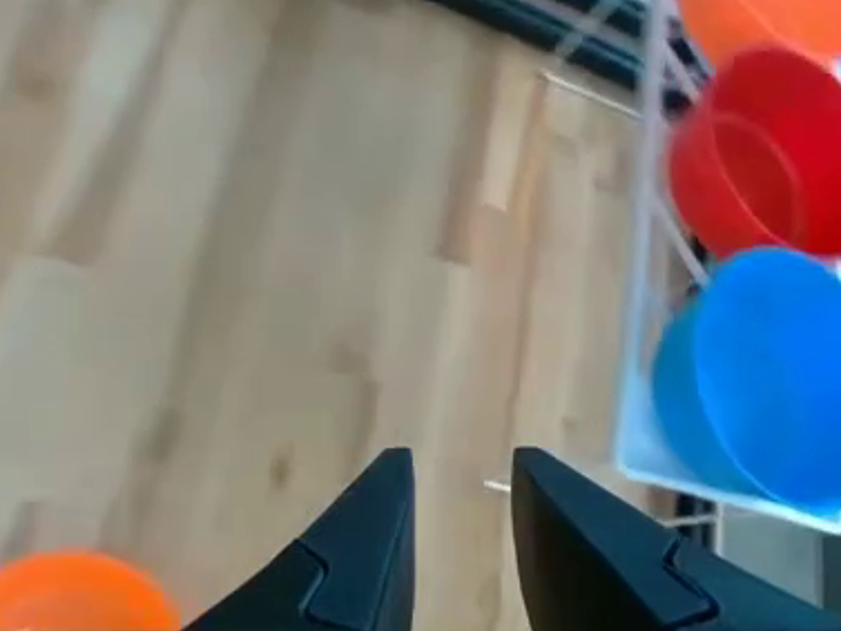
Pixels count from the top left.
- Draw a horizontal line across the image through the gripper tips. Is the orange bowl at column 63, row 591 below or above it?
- In the image, the orange bowl at column 63, row 591 is below the gripper tips.
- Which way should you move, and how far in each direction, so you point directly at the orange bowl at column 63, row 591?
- To center the orange bowl at column 63, row 591 on the tool axis, the gripper moves 177 millimeters left and 169 millimeters down.
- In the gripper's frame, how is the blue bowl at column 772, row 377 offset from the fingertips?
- The fingertips will meet the blue bowl at column 772, row 377 after a gripper-frame move of 174 millimeters right, 80 millimeters down and 247 millimeters forward.
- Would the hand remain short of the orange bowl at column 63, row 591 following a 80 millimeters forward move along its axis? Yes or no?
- yes
